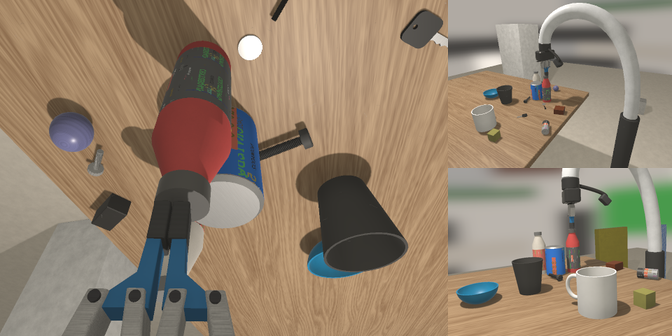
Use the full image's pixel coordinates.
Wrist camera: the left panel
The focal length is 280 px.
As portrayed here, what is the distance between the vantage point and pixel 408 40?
245 millimetres

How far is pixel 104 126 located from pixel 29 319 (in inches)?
68.44

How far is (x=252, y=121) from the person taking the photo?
302 mm

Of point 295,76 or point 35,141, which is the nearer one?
point 295,76

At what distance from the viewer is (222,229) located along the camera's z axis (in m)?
0.464

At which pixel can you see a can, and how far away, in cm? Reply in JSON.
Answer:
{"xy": [237, 178], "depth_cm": 22.1}

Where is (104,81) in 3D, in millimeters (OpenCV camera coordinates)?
(-121, -88, 281)

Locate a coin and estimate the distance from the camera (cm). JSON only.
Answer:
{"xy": [250, 46], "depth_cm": 25.2}

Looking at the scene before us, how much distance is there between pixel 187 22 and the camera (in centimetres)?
24.1

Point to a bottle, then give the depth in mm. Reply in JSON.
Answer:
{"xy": [194, 127], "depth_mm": 163}

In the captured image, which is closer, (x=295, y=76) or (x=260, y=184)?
(x=260, y=184)

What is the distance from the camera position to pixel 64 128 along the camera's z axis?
0.913ft

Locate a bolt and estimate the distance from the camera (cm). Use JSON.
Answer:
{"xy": [279, 10], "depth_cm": 22.7}

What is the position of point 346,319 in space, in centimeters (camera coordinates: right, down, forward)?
(33.5, 41.5, 75.9)

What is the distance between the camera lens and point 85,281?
62.79 inches

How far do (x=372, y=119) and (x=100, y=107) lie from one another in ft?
0.986

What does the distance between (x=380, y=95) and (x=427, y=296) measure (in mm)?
600

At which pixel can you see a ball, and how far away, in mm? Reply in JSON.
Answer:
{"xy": [71, 132], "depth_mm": 280}

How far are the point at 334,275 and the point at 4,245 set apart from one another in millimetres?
2663

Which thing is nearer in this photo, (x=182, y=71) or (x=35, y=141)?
(x=182, y=71)

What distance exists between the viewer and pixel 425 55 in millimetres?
257

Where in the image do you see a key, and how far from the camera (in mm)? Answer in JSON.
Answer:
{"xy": [424, 31], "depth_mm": 239}

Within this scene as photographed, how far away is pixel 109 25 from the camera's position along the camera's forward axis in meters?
0.244
